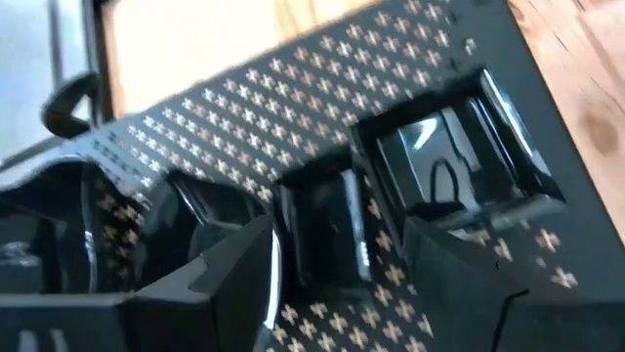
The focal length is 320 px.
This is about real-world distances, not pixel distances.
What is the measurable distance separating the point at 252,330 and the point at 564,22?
1.126ft

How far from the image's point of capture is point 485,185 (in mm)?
137

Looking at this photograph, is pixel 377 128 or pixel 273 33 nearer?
pixel 377 128

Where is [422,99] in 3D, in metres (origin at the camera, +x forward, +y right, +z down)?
(0.142, 0.048, -0.036)

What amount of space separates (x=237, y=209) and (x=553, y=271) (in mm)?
143

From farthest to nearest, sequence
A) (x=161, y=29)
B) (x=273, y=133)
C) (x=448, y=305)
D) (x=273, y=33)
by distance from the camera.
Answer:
(x=161, y=29) → (x=273, y=33) → (x=273, y=133) → (x=448, y=305)

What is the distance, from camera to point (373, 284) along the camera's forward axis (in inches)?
5.87

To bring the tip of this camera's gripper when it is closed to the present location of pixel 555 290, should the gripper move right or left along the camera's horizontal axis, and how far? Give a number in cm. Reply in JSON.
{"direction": "right", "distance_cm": 3.8}

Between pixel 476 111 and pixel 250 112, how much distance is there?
0.120m

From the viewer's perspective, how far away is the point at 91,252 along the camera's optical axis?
0.528 ft

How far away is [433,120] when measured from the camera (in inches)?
5.76

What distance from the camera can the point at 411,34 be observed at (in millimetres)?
163

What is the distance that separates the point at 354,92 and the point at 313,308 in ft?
0.370

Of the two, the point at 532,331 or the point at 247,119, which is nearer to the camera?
the point at 532,331

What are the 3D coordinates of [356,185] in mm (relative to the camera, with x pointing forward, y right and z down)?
(157, 21, 3)

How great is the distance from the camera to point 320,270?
15.6 centimetres

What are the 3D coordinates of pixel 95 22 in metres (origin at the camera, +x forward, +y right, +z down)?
(0.449, -0.316, -0.224)

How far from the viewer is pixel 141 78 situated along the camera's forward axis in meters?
0.419

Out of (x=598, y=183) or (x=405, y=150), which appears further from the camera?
(x=598, y=183)

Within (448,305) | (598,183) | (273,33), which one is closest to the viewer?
(448,305)

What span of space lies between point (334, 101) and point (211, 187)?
0.264 ft

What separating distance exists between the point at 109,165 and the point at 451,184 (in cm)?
21.7

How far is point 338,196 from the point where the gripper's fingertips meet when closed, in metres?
0.052

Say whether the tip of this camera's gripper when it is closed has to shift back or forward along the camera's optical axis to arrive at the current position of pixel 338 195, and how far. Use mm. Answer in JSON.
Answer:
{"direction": "forward", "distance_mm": 50}

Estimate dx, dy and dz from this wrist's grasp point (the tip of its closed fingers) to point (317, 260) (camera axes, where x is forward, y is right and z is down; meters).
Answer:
(0.048, -0.009, 0.022)

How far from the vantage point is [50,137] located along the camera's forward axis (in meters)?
0.450

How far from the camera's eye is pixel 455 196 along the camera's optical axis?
0.140 m
